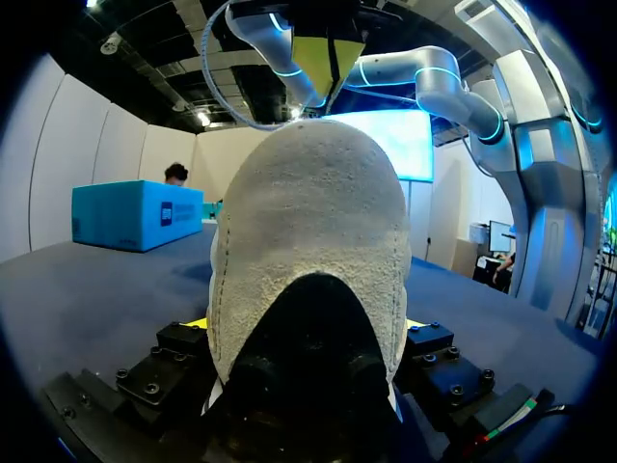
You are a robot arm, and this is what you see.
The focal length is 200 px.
Question: Looking at this photo, what's the depth of the point at (x=273, y=85)? I need it in feet.
Answer: Approximately 10.8 feet.

Question: Distance from camera: which is greater, the point at (x=453, y=279) or the point at (x=420, y=314)?
Answer: The point at (x=453, y=279).

Question: Determine the distance from the point at (x=453, y=279) to the point at (x=420, y=314). I need it in feet.
Answer: Approximately 0.6 feet.

Question: So how far away from us is the point at (x=418, y=262) in this picture? I need it in feet.
Answer: Approximately 1.4 feet.

Question: The point at (x=469, y=241) further away than the point at (x=197, y=85)? Return a boolean.
Answer: False

Question: Checking: how far is the point at (x=165, y=89) from my camera right now? I need it in feet.
Answer: Approximately 8.8 feet.

Question: Taking depth into account, what's the distance between the point at (x=273, y=85) and the point at (x=197, y=85)? I need it in feet.
Answer: Approximately 5.4 feet.

